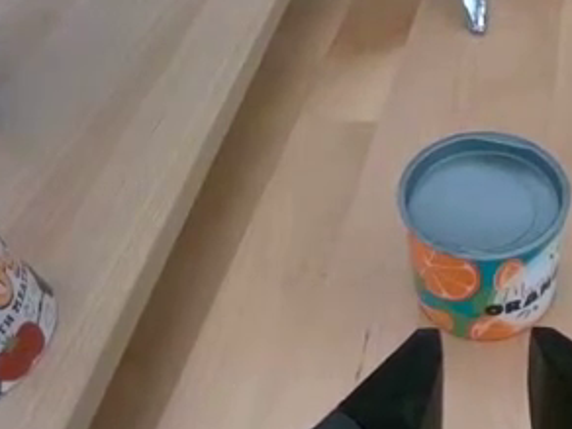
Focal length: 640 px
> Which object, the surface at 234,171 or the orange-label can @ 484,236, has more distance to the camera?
surface at 234,171
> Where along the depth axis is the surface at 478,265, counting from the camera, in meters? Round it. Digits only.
0.21
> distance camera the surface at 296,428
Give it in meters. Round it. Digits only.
0.25
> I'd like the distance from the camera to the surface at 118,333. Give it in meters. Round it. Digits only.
0.25
